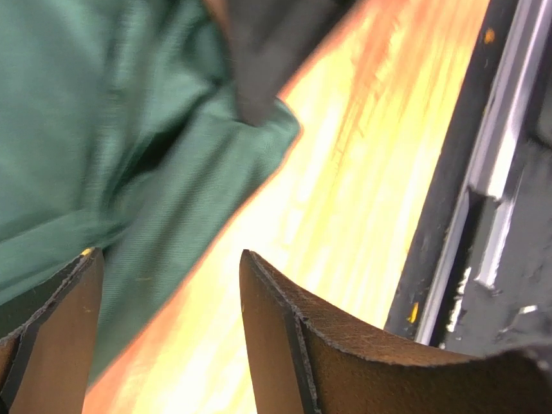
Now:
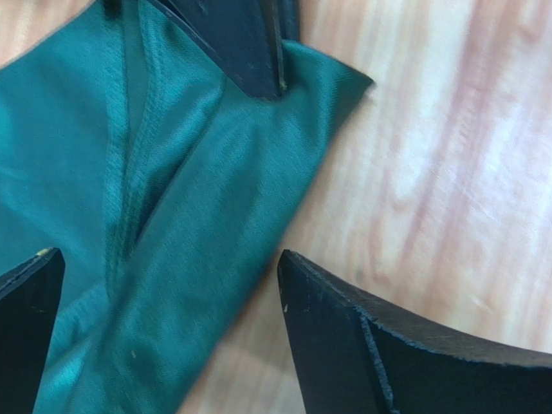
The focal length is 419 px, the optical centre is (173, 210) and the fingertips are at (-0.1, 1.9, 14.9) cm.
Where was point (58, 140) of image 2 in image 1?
[12, 56]
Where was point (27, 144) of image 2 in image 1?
out of view
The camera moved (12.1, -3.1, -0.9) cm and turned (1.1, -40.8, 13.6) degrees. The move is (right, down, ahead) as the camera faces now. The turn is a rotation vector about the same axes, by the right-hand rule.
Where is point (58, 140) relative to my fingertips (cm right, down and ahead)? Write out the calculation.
In image 1: (12, 56)
Lens distortion: small
Without the rotation = (12, 56) rotated by (-1.1, 40.8, -13.6) degrees = (290, 75)
Disparity in x = 290 − 58 = 232 px
Pixels from centre = 290 − 173 = 117 px
Depth = (focal length × move right − pixels from centre × move ahead) / disparity = (419 × 12.1 − 117 × (-0.9)) / 232 = (5069.9 − (-105.3)) / 232 = 5175.2 / 232 = 22.3 cm
Right of the camera = (x − centre x) × depth / focal length = (58 − 173) × 22.3 / 419 = -6.1 cm
Down from the camera = (y − centre y) × depth / focal length = (140 − 210) × 22.3 / 419 = -3.7 cm
From the fingertips = (right, down, depth) − fingertips = (-6.1, -3.7, 22.3) − (-0.1, 1.9, 14.9) = (-6.0, -5.6, 7.4) cm
Between the fingers? no
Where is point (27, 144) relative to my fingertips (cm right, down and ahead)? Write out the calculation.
In image 1: out of view, so can't triangulate
Estimated depth ≈ 23.4 cm
Right of the camera = (x − centre x) × depth / focal length = (27 − 173) × 23.4 / 419 = -8.2 cm
Down from the camera = (y − centre y) × depth / focal length = (144 − 210) × 23.4 / 419 = -3.7 cm
From the fingertips = (right, down, depth) − fingertips = (-8.2, -3.7, 23.4) − (-0.1, 1.9, 14.9) = (-8.1, -5.6, 8.5) cm
Between the fingers? no
